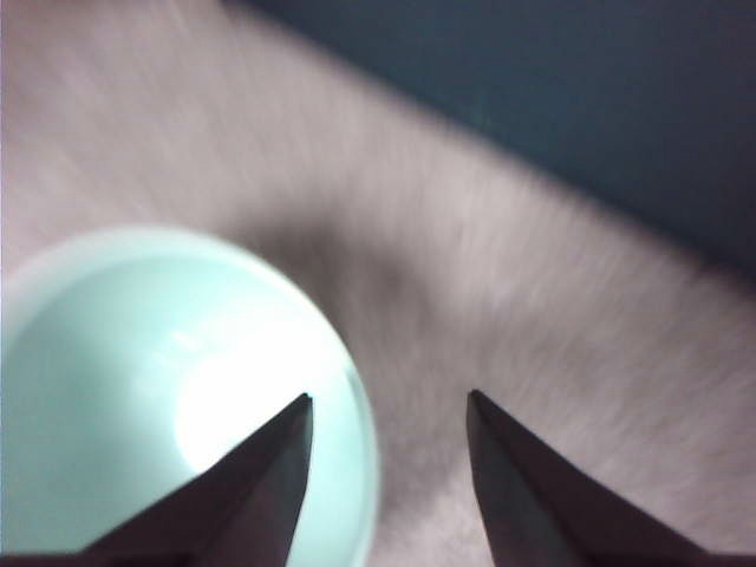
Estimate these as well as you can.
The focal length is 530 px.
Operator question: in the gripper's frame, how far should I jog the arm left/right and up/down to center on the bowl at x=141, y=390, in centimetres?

8.7 to the left; 3.1 down

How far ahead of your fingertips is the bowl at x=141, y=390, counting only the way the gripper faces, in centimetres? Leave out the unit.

5.7

